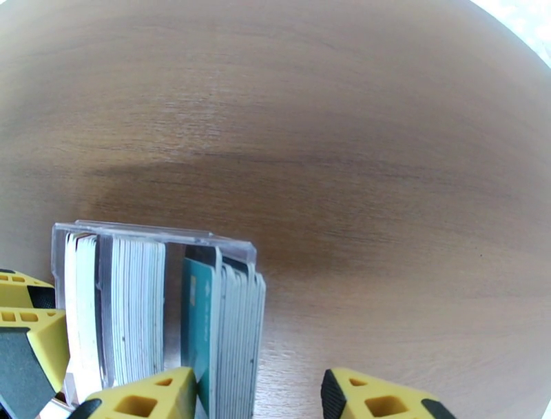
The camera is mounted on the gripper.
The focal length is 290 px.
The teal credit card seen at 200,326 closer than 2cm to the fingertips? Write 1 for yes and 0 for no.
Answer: 0
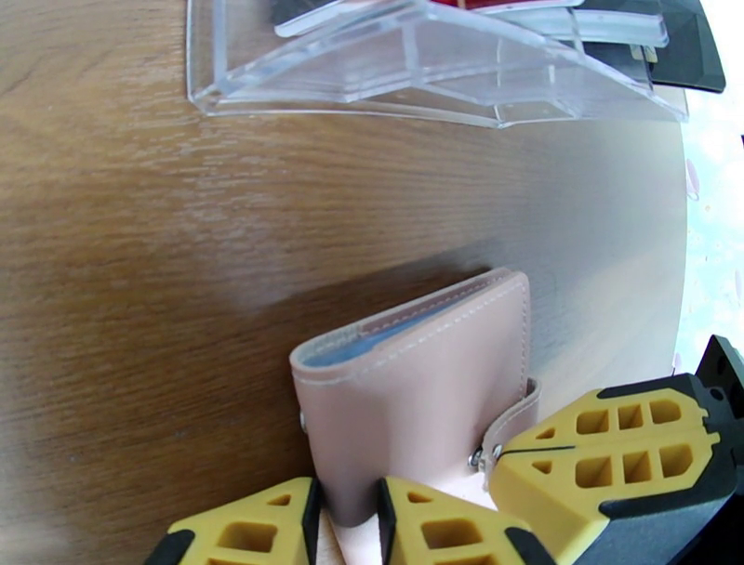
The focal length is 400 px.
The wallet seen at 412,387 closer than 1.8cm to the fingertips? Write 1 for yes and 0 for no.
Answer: 0
